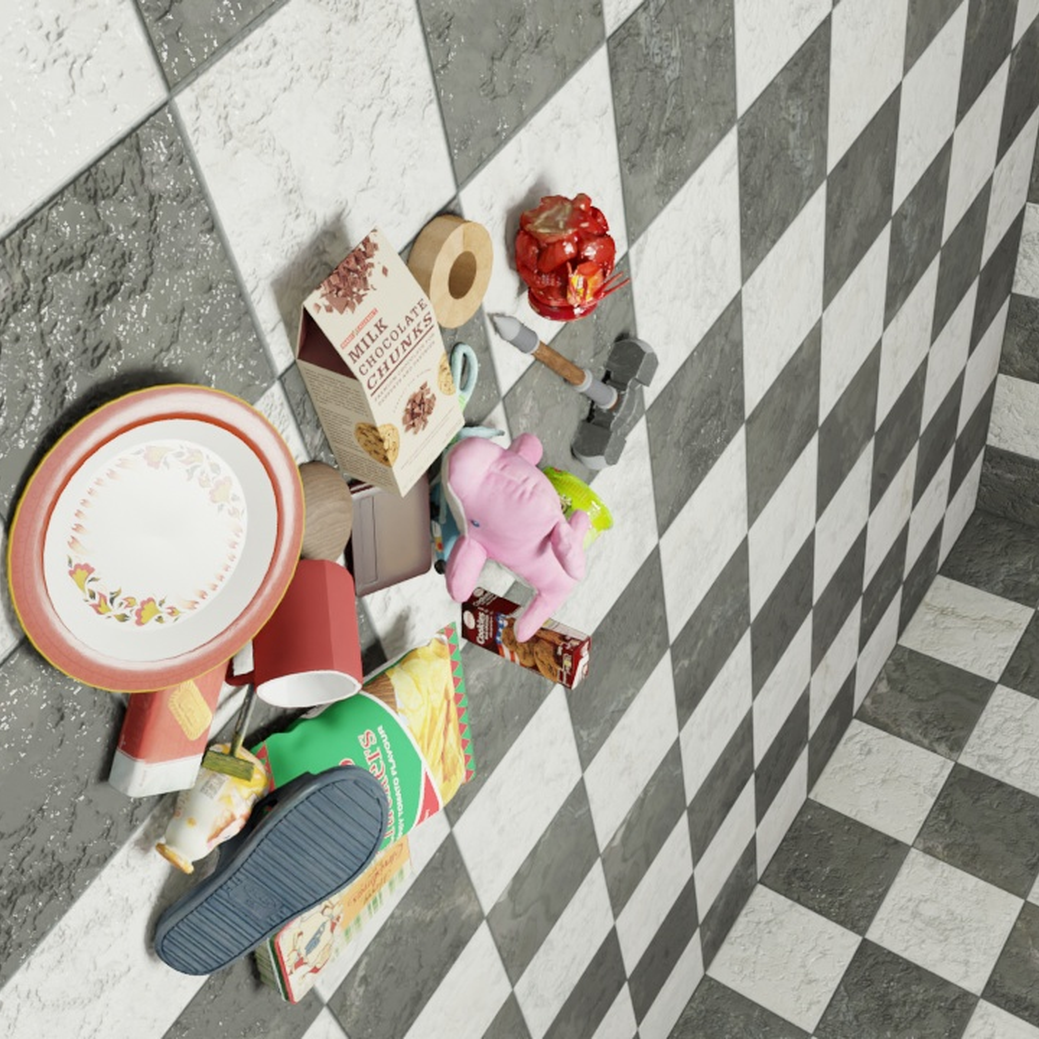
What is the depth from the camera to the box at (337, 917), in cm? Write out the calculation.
Edges: (262, 981), (410, 865)
Physical size across the view ≈ 19.3 cm
Size in pixels = sqrt((410 - 262)^2 + (981 - 865)^2) = 188 px
Focal length ≈ 1320 px
Depth = focal length * physical size / size in pixels = 1320 * 19.3 / 188 = 135.5 cm
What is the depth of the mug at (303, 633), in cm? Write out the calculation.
Edges: (302, 559), (301, 708)
Physical size across the view ≈ 12.2 cm
Size in pixels = sqrt((302 - 301)^2 + (708 - 559)^2) = 149 px
Depth = focal length * physical size / size in pixels = 1320 * 12.2 / 149 = 108.1 cm
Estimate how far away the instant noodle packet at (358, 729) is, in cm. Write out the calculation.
Edges: (264, 764), (463, 642)
Physical size across the view ≈ 22.4 cm
Size in pixels = sqrt((463 - 264)^2 + (764 - 642)^2) = 233 px
Depth = focal length * physical size / size in pixels = 1320 * 22.4 / 233 = 126.9 cm
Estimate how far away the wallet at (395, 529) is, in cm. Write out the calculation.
Edges: (366, 482), (366, 596)
Physical size across the view ≈ 10.4 cm
Size in pixels = 596 - 482 = 114 px
Depth = focal length * physical size / size in pixels = 1320 * 10.4 / 114 = 120.4 cm
